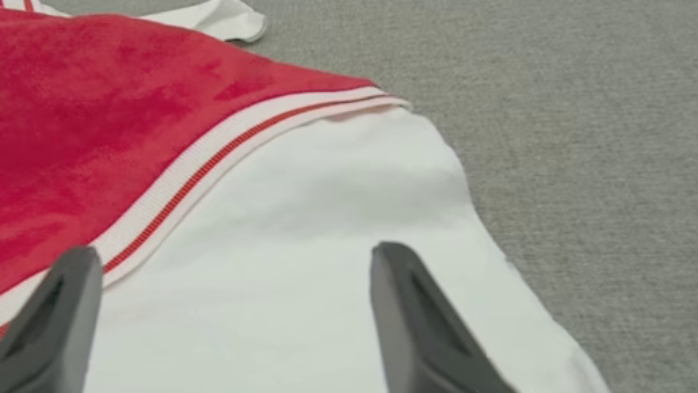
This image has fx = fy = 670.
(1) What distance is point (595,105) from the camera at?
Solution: 0.236 metres.
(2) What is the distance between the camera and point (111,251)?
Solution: 0.178 metres.
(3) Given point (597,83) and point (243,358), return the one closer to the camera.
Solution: Point (243,358).
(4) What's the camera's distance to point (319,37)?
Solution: 0.284 metres.
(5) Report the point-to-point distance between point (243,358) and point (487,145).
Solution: 0.107 metres.
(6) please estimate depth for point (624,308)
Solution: 0.173 metres.
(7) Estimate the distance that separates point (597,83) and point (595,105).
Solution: 0.014 metres.
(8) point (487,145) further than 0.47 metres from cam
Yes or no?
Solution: No.
